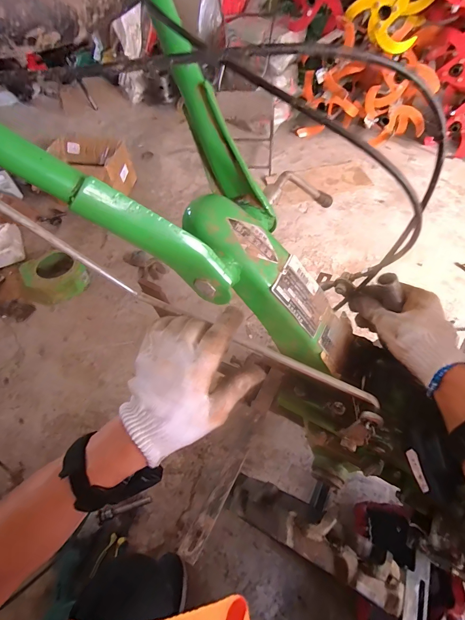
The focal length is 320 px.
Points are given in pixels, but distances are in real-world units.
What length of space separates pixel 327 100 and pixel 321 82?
0.08 m

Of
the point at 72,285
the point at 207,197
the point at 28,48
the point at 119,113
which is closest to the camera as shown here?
the point at 28,48

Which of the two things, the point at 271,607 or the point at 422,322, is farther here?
the point at 271,607

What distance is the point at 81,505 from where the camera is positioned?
12.79 inches

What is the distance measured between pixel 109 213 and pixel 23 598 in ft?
3.04

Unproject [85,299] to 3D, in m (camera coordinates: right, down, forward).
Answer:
(-0.515, -0.038, 1.103)

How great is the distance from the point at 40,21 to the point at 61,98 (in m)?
1.93

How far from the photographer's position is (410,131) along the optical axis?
67.30 inches

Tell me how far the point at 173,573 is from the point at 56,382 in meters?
0.61

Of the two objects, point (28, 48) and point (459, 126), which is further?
point (459, 126)

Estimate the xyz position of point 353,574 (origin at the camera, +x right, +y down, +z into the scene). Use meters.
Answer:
(0.180, 0.393, 0.468)

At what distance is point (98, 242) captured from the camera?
125.7 centimetres

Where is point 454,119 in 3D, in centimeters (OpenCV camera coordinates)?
(104.5, -89.9, 148.7)

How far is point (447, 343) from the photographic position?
34.5 cm

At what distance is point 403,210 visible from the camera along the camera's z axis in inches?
54.33

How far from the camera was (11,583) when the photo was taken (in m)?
0.32

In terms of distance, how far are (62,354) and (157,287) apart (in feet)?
2.30

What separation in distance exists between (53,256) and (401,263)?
1299 mm

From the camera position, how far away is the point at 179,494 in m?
0.84

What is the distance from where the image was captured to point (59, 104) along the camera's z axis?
173.0 cm

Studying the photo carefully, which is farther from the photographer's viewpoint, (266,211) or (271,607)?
(271,607)

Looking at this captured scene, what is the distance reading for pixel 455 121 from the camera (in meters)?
1.50

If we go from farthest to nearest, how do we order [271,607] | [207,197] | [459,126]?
[459,126] > [271,607] > [207,197]
